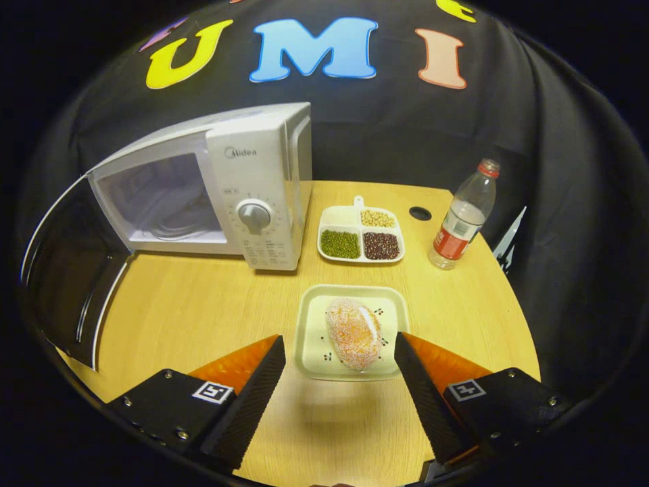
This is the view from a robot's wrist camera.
Question: What distance separates pixel column 478, row 329 from pixel column 366, row 322? [cm]
Answer: Approx. 19.8 cm.

Question: Estimate the real-world distance between pixel column 464, row 279 and pixel column 414, row 360. [cm]
Answer: Approx. 30.4 cm.

Question: Work out how far pixel column 464, row 279 is from the camera's viewpoint. [cm]
Answer: Approx. 32.5 cm.

Question: For the log: distance between pixel column 410, row 135 and pixel column 316, row 305? [cm]
Answer: Approx. 54.2 cm.

Question: Give me the depth of pixel column 414, row 360. [cm]
Answer: Approx. 9.8 cm.

Question: What's the camera depth reading for pixel column 472, row 237? [cm]
Answer: Approx. 28.0 cm.

